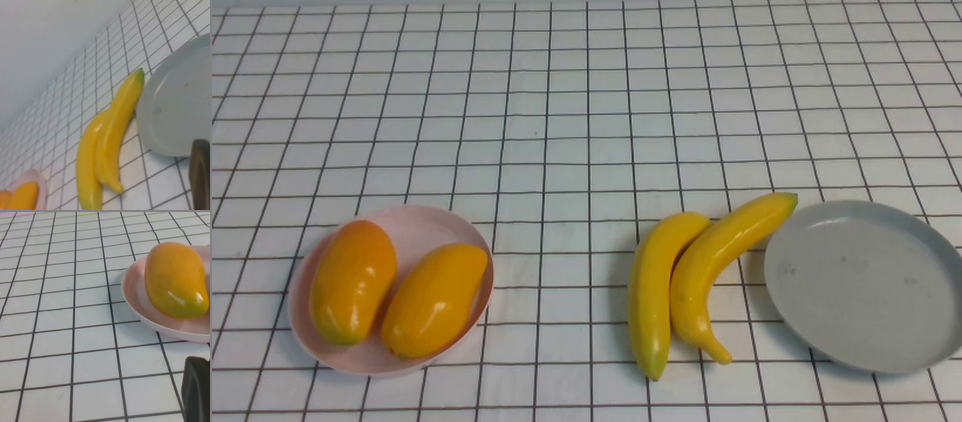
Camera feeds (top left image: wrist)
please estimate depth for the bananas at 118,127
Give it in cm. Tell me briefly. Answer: The bananas at 118,127 lies at roughly 39.4 centimetres from the camera.
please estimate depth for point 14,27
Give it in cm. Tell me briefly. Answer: Point 14,27 lies at roughly 73.2 centimetres from the camera.
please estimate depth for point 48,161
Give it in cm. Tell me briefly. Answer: Point 48,161 lies at roughly 57.1 centimetres from the camera.
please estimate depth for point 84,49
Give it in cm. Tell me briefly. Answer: Point 84,49 lies at roughly 79.0 centimetres from the camera.
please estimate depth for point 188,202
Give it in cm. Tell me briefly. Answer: Point 188,202 lies at roughly 27.2 centimetres from the camera.
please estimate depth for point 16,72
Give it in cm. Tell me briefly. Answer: Point 16,72 lies at roughly 83.6 centimetres from the camera.
